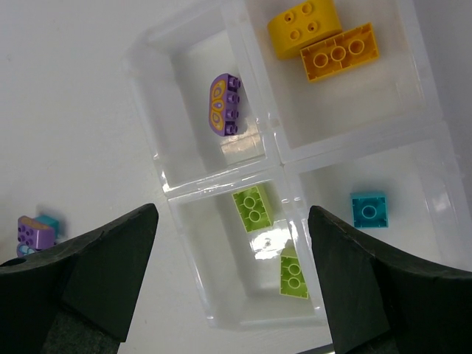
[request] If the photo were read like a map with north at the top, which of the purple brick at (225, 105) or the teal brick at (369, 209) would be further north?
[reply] the purple brick
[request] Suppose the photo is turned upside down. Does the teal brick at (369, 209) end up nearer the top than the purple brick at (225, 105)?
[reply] yes
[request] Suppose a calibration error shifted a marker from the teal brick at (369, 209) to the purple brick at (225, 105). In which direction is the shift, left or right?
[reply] left
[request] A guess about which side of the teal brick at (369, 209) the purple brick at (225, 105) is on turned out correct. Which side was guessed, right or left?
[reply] left
